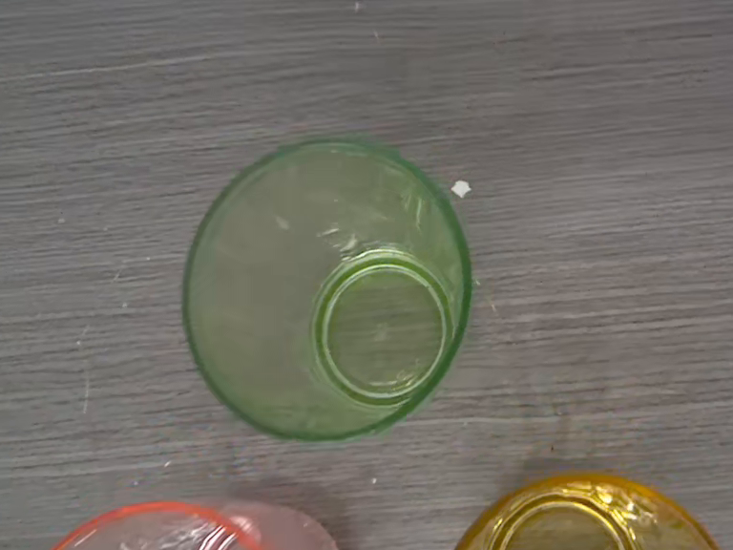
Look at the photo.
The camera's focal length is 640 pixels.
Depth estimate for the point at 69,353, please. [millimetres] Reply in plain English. Relative to the camera, the point at 69,353 sits at a depth of 311mm.
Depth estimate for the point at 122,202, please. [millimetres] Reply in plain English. Relative to the camera, the point at 122,202 sits at a depth of 323mm.
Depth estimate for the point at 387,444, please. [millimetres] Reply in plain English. Relative to the camera, the point at 387,444 sits at a depth of 269mm.
